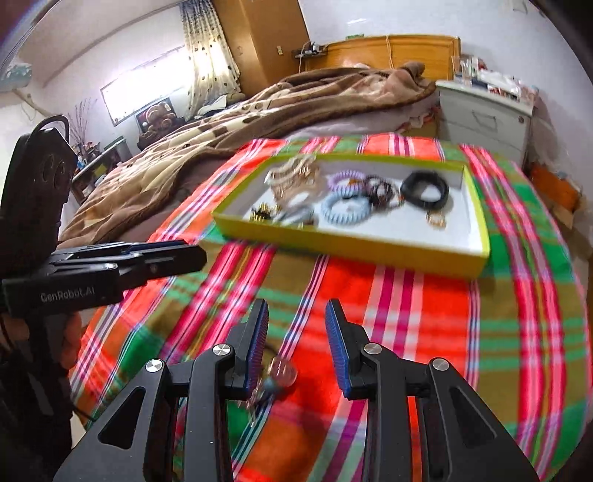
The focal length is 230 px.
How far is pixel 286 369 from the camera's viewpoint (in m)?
0.134

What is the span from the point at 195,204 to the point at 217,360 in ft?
1.073

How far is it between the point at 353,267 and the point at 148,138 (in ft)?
7.938

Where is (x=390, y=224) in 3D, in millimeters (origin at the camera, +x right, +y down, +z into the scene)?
(95, -24, 213)

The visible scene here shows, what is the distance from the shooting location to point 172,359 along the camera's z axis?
16.2cm

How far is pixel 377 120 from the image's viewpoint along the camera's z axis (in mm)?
603

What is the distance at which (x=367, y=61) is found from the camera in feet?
3.632

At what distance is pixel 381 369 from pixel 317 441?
0.280 ft

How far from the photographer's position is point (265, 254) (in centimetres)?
22.5

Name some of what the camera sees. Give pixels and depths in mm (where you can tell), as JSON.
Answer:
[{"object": "tray", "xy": [352, 245], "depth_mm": 181}, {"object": "black band", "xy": [426, 189]}, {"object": "cloth", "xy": [408, 315], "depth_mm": 149}]

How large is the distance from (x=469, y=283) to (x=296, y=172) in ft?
0.700

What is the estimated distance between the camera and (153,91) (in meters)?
1.706

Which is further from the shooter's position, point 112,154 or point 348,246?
point 112,154

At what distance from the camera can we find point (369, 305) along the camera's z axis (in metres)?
0.163

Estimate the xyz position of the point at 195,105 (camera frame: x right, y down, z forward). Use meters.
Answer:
(-1.068, -1.543, 1.929)

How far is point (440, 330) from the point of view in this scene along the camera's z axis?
132 mm

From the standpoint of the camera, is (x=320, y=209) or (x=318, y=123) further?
(x=318, y=123)

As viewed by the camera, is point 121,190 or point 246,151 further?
point 121,190
